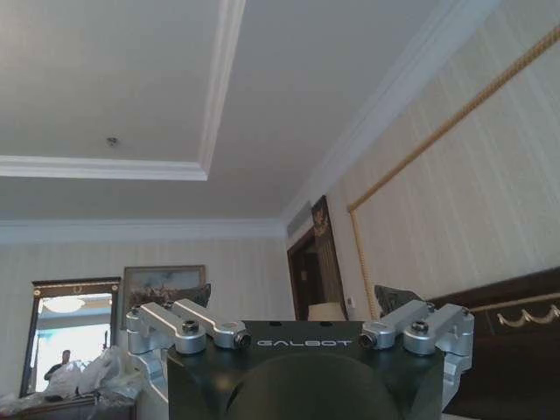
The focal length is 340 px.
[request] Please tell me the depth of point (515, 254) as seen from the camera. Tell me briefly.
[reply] Close to 4.4 feet.
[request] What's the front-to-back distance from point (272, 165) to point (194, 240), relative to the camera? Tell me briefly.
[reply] Roughly 2.8 feet.
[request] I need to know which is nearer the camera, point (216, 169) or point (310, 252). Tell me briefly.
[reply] Point (216, 169) is nearer.
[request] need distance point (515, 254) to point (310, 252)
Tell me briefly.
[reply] Straight line: 8.3 feet.
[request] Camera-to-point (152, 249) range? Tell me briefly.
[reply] Maybe 12.0 feet.
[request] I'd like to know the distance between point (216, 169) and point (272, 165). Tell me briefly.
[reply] Looks like 1.6 feet.
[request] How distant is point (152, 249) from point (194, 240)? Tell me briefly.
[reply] They're about 1.5 feet apart.
